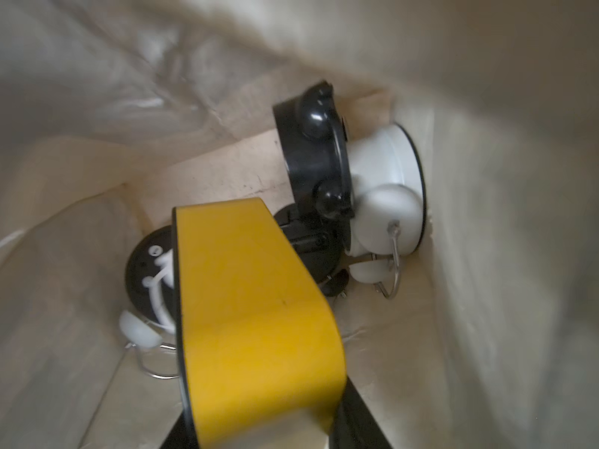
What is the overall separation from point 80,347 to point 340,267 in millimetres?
252

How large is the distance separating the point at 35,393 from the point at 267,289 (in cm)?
21.2

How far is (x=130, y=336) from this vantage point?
0.773 feet

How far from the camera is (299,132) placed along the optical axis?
0.611 feet

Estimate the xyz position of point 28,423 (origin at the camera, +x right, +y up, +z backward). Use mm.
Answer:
(-179, -122, -144)

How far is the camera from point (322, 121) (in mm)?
178

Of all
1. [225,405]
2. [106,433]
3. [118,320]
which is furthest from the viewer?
[118,320]

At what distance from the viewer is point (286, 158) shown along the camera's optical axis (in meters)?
0.19

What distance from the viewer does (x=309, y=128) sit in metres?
0.18

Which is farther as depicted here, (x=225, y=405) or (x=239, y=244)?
(x=239, y=244)

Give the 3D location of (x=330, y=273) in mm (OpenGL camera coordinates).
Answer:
(31, -50, -272)

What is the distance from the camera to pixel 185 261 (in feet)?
0.25

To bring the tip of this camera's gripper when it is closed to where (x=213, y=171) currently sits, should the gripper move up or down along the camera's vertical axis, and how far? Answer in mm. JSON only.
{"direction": "up", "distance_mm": 115}

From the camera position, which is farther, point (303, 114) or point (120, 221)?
point (120, 221)

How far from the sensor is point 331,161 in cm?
18.9

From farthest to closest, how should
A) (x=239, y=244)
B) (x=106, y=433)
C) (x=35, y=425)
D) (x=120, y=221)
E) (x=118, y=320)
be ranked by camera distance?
1. (x=120, y=221)
2. (x=118, y=320)
3. (x=106, y=433)
4. (x=35, y=425)
5. (x=239, y=244)

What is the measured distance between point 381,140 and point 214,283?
18.3 centimetres

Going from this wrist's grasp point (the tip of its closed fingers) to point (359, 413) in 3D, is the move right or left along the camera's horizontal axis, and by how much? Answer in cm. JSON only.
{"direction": "right", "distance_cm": 2.4}

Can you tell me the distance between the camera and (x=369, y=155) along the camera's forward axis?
20.6cm

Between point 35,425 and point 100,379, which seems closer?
point 35,425

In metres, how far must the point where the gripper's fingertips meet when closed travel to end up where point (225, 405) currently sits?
0.04

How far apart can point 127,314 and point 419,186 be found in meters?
0.29

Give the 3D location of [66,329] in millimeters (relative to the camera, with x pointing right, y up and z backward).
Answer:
(-194, -81, -189)

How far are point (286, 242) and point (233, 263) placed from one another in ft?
0.07

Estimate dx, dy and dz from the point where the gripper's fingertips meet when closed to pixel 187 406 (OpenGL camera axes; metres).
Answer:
(-0.017, 0.016, 0.039)

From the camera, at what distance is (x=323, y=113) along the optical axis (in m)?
0.18

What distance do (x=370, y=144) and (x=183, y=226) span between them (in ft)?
0.55
